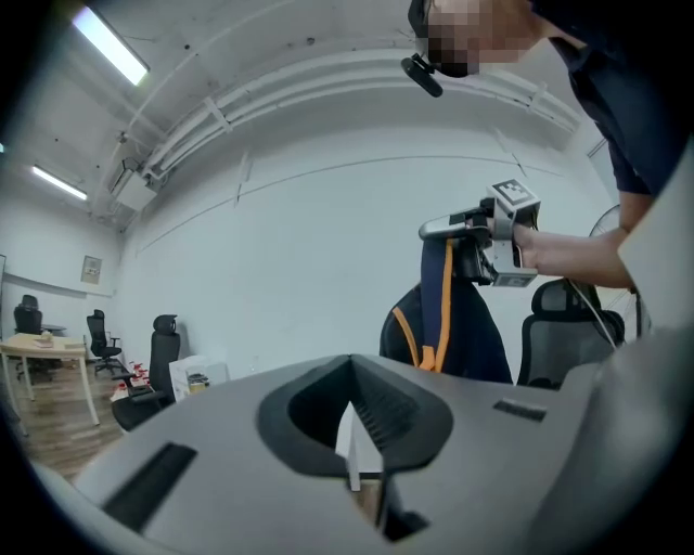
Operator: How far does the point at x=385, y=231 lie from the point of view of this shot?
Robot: 90.7 centimetres
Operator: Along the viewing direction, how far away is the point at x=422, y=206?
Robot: 89.7 centimetres
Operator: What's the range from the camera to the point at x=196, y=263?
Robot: 113.4 centimetres
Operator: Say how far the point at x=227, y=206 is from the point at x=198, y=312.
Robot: 93.0 centimetres
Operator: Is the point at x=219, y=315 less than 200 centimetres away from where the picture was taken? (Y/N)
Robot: Y
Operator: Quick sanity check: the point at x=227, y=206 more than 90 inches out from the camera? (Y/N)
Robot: N
